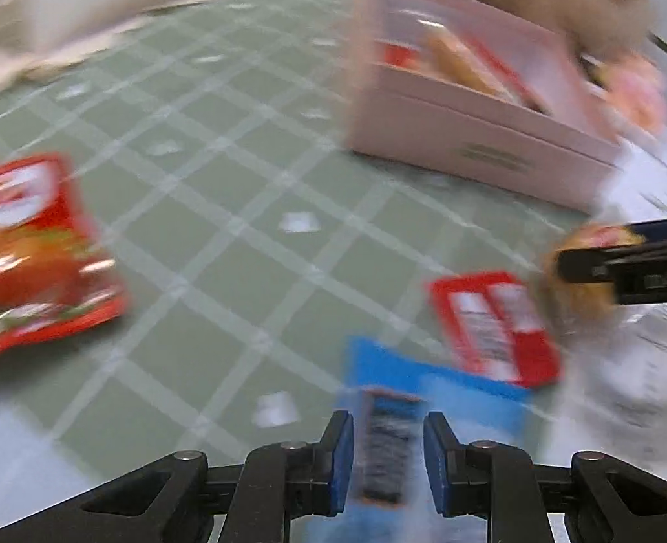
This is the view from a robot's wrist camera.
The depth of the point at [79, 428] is 17.7cm.
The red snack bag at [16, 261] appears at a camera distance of 19.0cm.
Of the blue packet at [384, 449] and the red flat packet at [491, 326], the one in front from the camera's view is the blue packet.
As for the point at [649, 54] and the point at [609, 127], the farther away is the point at [649, 54].
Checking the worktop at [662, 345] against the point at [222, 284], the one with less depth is the point at [222, 284].
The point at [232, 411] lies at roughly 19.9cm from the camera.
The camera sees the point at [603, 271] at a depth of 19.6cm.
